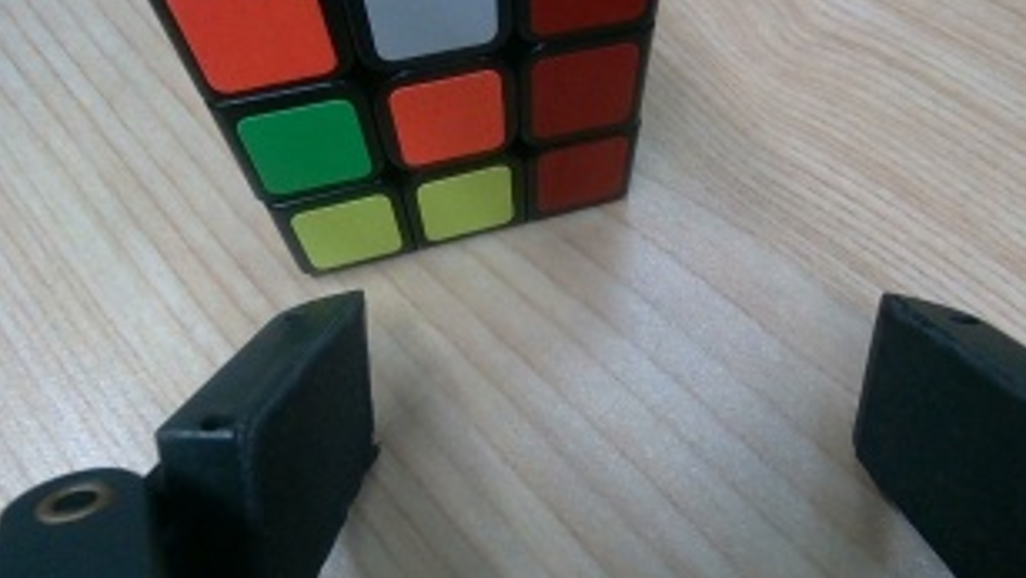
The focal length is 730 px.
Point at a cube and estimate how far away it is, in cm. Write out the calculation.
Location: (406, 75)
Edges: (202, 91), (643, 91)
Apparent span = 643 - 202 = 441 px
Actual span ≈ 5.1 cm
Depth = focal length * actual span / apparent span = 730 * 5.1 / 441 = 8.4 cm
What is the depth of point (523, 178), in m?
0.11
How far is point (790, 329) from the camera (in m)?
0.11
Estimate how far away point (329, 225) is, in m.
0.10
